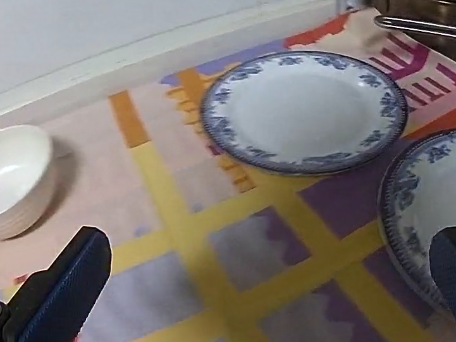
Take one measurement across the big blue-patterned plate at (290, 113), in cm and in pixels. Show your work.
True size ≈ 21.1 cm
Edges: (200, 113), (406, 113)
Size in the image = 406 - 200 = 206 px
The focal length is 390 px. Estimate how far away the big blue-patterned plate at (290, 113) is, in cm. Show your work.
Distance = focal length · true size / size in the image = 390 · 21.1 / 206 = 39.9 cm
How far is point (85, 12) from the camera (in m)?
0.39
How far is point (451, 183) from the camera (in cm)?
30.9
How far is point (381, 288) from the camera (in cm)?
24.3
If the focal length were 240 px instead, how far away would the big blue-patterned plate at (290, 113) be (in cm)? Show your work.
Distance = focal length · true size / size in the image = 240 · 21.1 / 206 = 24.6 cm
